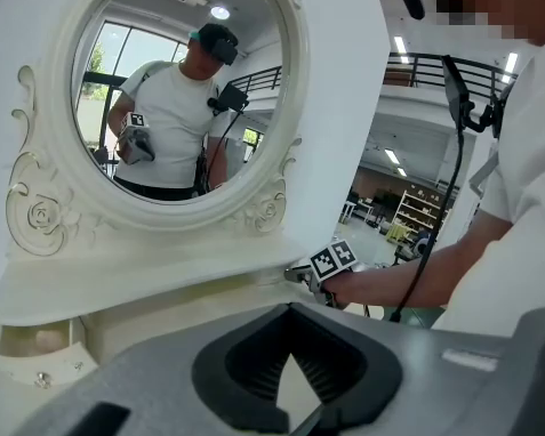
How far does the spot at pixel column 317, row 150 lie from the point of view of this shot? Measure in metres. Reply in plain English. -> I'd estimate 0.610 m.
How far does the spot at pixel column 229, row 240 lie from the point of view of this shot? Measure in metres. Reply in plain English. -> I'd estimate 0.482 m.
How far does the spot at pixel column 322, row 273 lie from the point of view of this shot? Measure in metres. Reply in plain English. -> I'd estimate 0.347 m.
